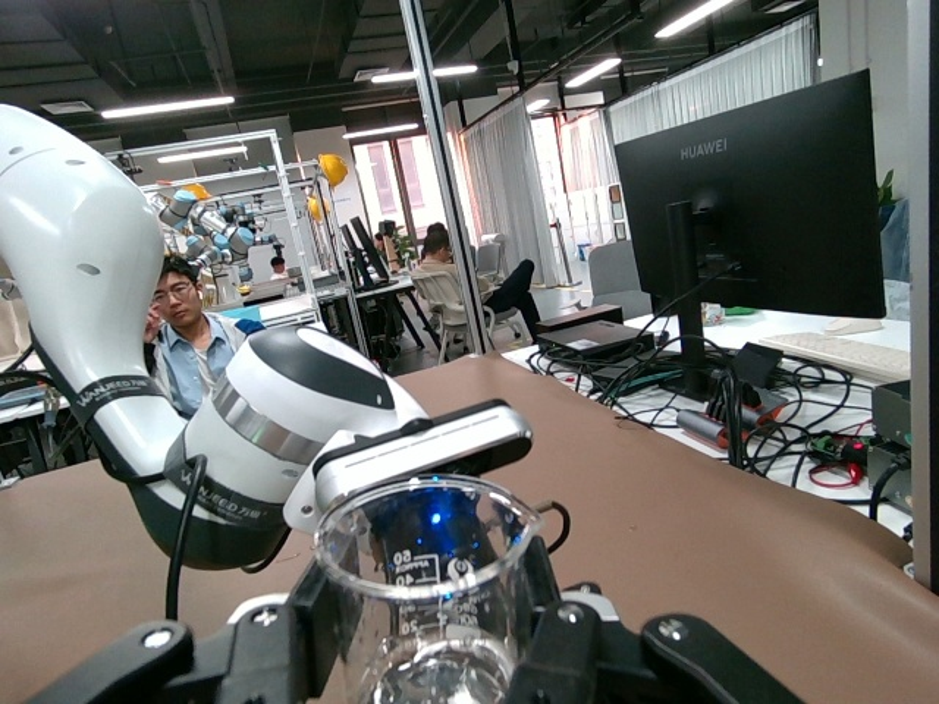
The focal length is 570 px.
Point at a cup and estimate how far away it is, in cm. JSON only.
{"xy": [418, 556], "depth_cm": 15.6}
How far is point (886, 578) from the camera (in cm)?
47.2
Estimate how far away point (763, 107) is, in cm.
80.7
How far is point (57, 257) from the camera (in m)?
0.365
